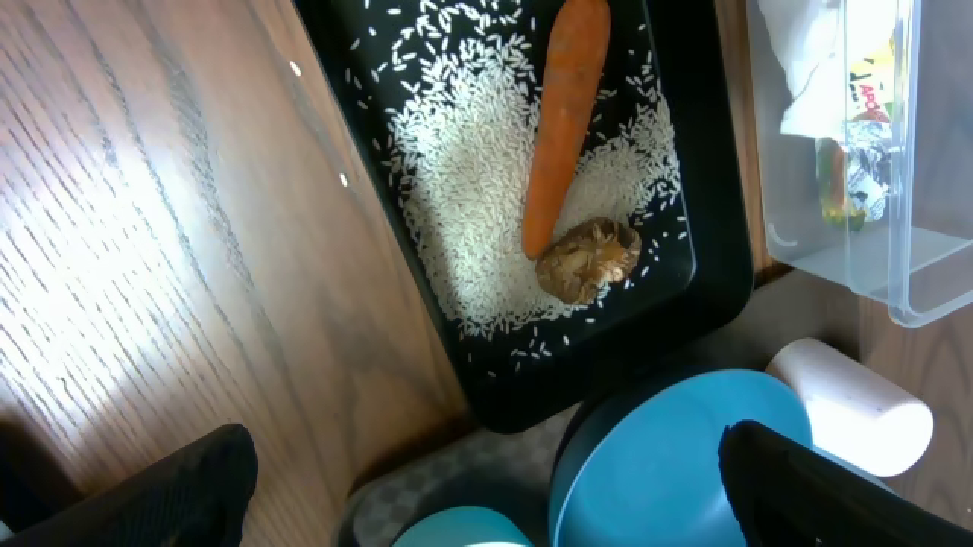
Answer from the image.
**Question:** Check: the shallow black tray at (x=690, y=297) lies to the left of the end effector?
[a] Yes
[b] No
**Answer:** b

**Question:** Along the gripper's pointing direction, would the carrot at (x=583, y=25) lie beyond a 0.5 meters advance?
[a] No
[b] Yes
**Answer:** a

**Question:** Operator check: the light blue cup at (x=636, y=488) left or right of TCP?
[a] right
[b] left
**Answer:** a

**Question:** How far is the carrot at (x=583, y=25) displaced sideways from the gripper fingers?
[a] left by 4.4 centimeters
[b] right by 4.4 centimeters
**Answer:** b

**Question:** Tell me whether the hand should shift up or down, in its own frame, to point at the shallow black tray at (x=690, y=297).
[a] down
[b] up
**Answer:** a

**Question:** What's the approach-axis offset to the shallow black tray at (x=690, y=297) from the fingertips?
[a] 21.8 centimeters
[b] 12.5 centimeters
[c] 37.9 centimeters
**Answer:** a

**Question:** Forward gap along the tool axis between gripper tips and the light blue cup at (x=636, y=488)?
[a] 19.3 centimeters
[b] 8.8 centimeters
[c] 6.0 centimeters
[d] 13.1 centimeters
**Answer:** a

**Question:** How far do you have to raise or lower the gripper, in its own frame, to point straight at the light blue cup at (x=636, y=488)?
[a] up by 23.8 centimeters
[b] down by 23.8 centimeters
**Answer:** b

